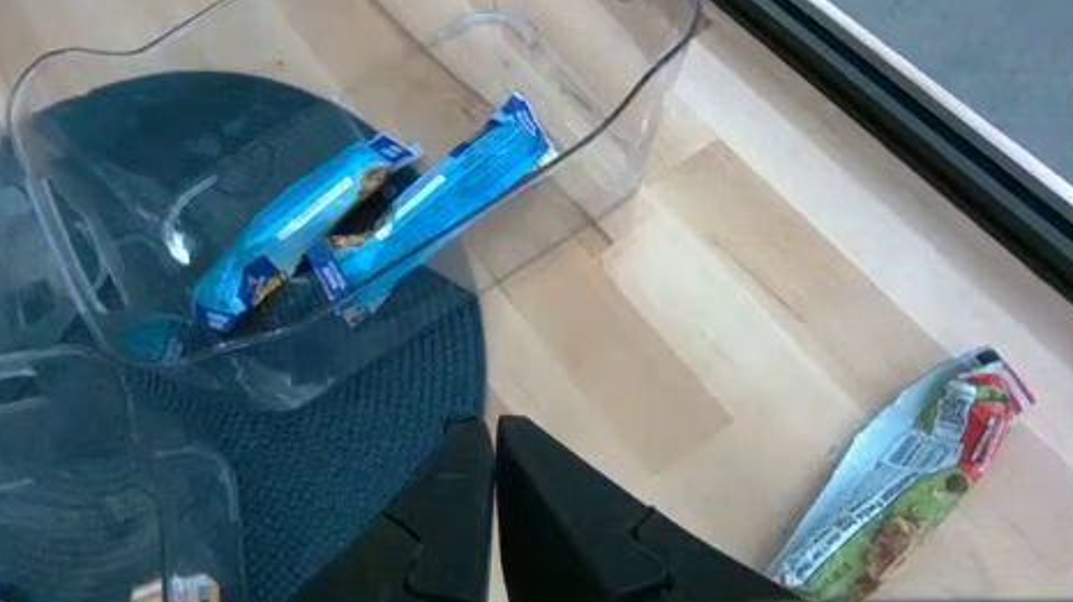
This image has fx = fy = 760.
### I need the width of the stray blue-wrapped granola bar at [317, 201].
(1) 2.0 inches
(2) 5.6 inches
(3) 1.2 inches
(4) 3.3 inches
3

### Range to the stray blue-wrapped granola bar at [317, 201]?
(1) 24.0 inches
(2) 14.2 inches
2

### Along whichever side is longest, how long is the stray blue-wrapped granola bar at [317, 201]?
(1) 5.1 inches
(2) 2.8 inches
1

